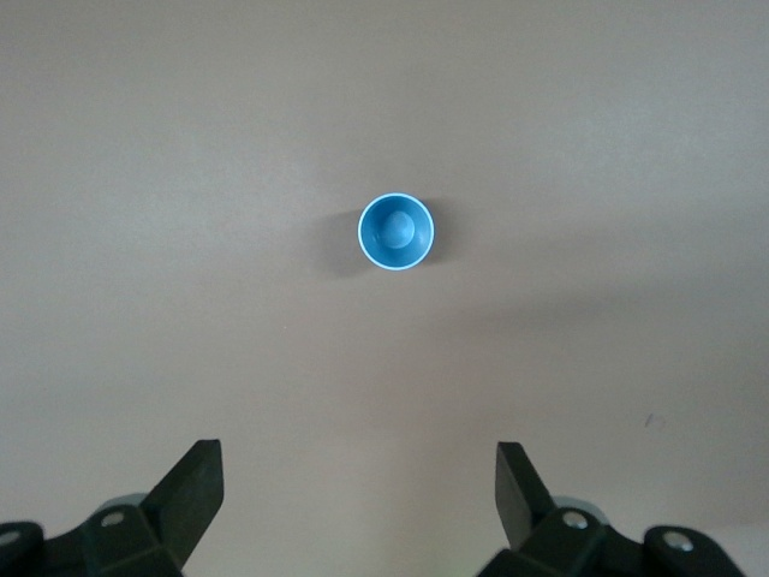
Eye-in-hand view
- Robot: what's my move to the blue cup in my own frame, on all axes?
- It needs 1 inch to the right, 4 inches up and 16 inches forward.
